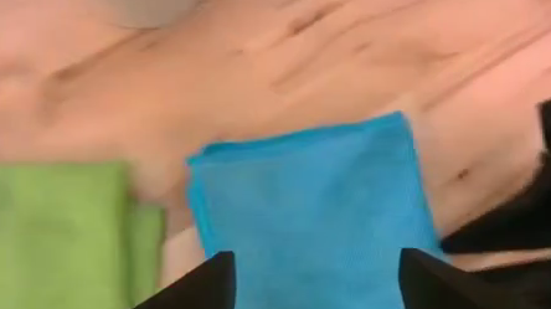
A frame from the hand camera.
Measured along the approach axis, the fingertips are short of the blue towel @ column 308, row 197 by 14.4 centimeters.
